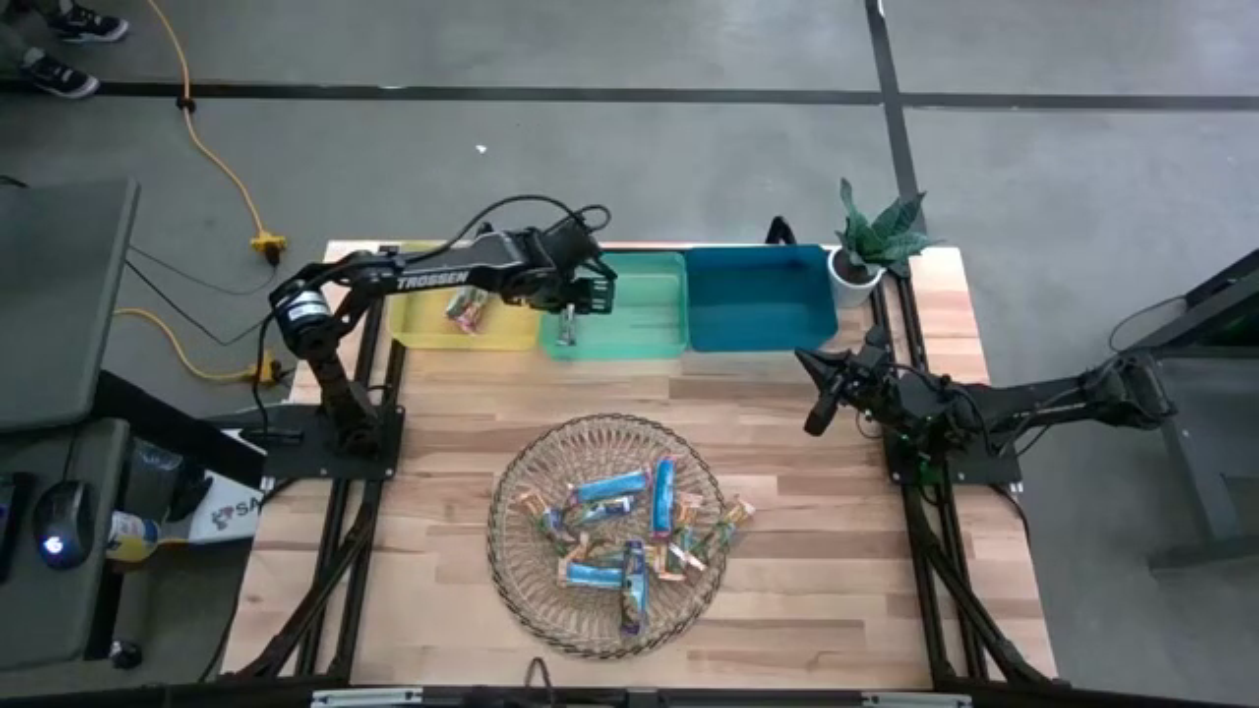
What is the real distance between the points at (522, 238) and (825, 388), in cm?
48.2
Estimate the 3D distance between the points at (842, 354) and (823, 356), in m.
0.028
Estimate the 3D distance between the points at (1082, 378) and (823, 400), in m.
0.339
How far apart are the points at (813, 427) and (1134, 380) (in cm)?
44.1
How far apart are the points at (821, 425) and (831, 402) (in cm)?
3.6
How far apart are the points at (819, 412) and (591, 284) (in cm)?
38.3
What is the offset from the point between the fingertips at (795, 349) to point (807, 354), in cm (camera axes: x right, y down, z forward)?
1.4, 0.9, -1.5
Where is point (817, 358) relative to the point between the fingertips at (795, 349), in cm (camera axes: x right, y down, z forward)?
2.9, 1.5, -1.4
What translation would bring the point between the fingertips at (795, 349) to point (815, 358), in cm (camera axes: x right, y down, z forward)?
2.3, 1.5, -2.2
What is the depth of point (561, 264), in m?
0.867
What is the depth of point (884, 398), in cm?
87.4
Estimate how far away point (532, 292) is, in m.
0.877
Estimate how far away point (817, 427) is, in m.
0.885
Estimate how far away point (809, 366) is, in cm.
93.9
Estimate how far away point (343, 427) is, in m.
0.897
